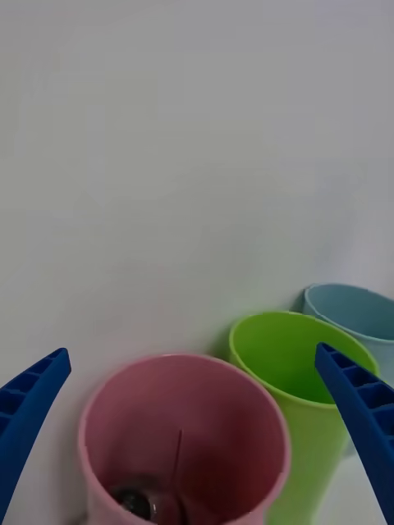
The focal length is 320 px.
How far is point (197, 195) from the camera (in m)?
0.303
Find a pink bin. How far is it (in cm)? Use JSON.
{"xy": [185, 439], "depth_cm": 35.4}
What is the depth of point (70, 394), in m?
0.296
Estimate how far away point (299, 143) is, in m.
0.371
